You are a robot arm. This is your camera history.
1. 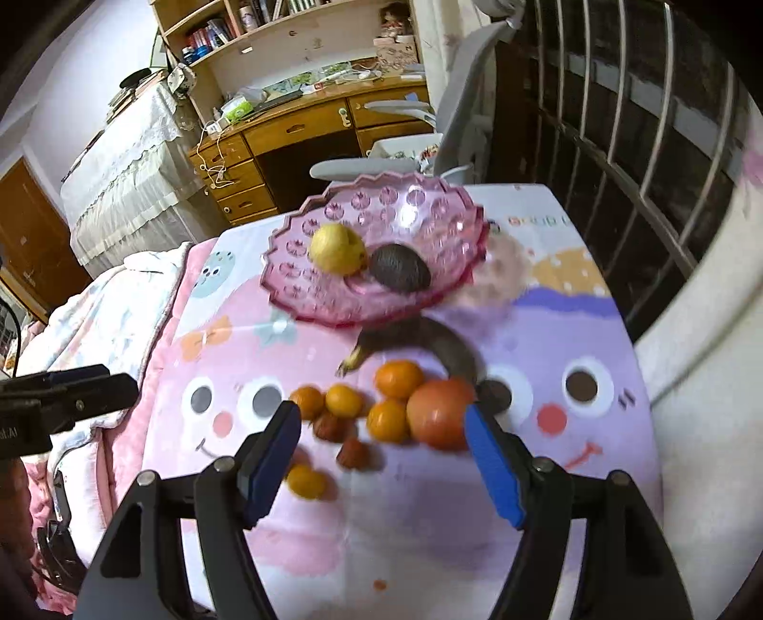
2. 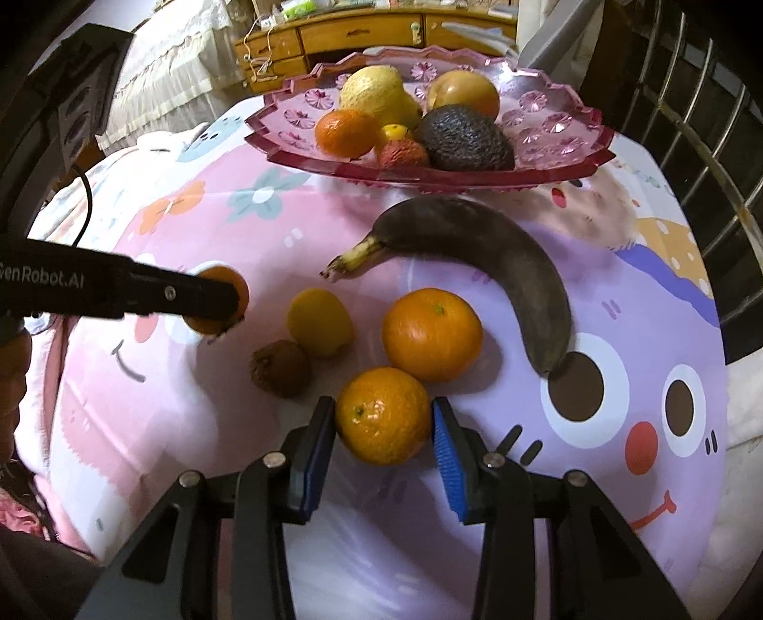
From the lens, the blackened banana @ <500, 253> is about 14.4cm away.
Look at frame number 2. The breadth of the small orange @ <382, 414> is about 3.7cm.
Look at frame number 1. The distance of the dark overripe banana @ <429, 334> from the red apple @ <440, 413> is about 9.6cm.
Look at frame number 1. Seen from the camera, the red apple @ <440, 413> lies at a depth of 21.3cm.
